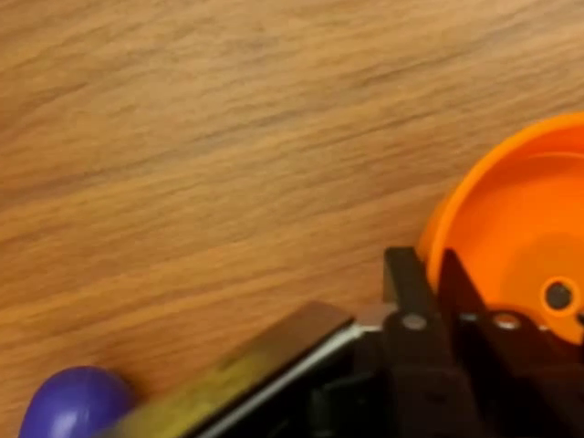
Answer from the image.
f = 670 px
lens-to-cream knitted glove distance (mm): Not in frame
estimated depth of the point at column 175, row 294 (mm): 211
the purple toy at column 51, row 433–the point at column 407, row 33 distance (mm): 154
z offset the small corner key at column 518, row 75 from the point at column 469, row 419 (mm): Not found
